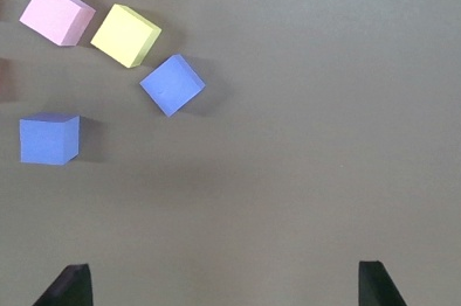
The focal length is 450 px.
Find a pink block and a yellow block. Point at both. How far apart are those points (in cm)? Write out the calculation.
Pink block: at (56, 15), depth ≈ 59.3 cm
Yellow block: at (126, 36), depth ≈ 59.7 cm
Difference across the image ≈ 9.6 cm
Depth difference = 59.7 - 59.3 = 0.4 cm
Total distance = √(difference across the image² + depth difference²) = √(9.6² + 0.4²) = 9.6 cm
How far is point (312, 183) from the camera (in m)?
0.689
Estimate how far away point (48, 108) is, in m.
0.670
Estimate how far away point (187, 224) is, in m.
0.699
